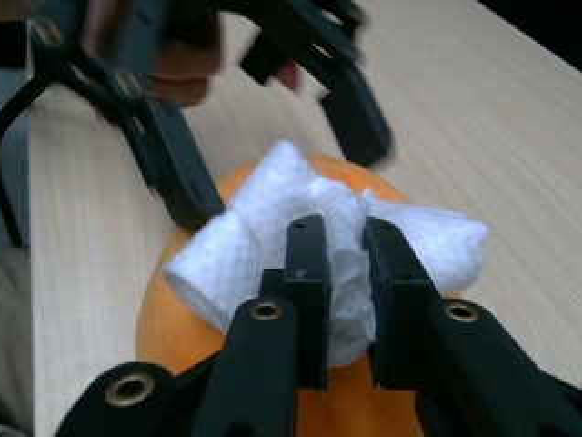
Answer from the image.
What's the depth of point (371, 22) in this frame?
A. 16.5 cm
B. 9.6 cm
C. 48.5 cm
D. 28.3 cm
C
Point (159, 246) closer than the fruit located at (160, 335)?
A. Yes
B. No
B
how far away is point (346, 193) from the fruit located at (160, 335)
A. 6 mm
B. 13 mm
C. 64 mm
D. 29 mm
C
